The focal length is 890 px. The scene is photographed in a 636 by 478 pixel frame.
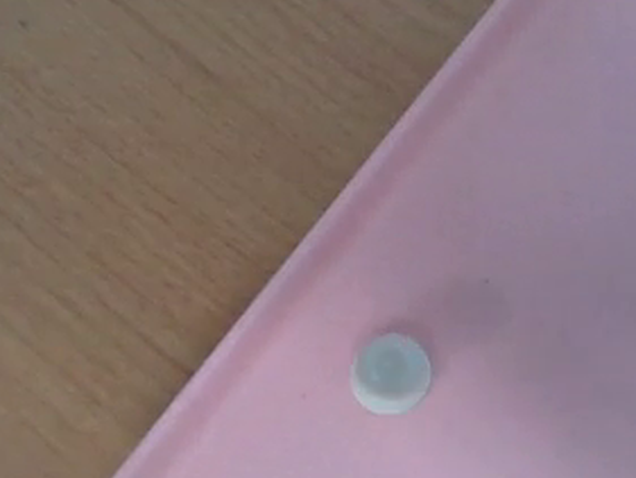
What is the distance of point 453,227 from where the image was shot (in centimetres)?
18.2

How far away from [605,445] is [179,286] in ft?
0.30

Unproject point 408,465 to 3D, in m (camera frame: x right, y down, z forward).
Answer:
(0.018, 0.045, 0.172)

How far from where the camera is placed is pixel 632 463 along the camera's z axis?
0.17 meters

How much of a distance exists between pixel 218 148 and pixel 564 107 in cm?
7.3

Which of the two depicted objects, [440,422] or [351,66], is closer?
[440,422]

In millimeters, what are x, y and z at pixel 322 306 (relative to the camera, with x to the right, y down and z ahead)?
(1, 14, 178)

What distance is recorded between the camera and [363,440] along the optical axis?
174 millimetres

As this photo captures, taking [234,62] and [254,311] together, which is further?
[234,62]

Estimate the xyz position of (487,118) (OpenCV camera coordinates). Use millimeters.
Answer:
(35, -25, 186)

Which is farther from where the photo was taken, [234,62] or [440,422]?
[234,62]

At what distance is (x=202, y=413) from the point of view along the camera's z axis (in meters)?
0.17

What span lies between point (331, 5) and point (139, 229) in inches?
2.53

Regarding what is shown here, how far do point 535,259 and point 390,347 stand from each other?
34mm

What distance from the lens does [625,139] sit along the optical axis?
18.3cm

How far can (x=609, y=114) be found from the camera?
18.5 centimetres

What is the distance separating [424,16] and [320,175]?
0.04m

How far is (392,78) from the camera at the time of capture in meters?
0.19

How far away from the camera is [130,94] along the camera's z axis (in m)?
0.20

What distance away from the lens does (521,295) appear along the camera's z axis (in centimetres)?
17.8

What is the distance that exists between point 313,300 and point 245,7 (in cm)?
6.8
